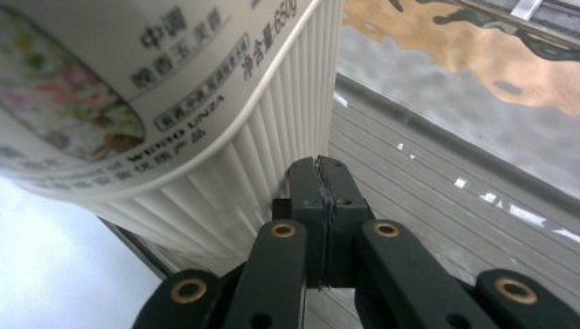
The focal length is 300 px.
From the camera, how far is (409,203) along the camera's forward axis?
0.164m

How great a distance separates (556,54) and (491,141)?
0.061m

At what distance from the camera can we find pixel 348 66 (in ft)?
0.660

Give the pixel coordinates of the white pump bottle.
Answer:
[205,137]

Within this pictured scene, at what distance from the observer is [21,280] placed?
6.20 inches

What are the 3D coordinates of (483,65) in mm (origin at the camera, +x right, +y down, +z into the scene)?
(91, -46, 139)

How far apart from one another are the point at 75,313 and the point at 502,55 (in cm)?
23.6

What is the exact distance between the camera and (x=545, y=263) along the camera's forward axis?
0.480 ft

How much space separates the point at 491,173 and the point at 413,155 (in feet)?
0.142

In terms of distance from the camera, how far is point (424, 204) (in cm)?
16.3

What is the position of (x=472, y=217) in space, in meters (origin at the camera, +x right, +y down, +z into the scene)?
(0.098, 0.028, 0.158)

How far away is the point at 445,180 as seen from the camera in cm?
16.8

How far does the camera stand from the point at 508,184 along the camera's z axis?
0.540 feet

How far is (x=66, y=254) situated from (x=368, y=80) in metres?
0.207

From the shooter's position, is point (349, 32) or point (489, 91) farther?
point (349, 32)

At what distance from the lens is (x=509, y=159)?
168 mm
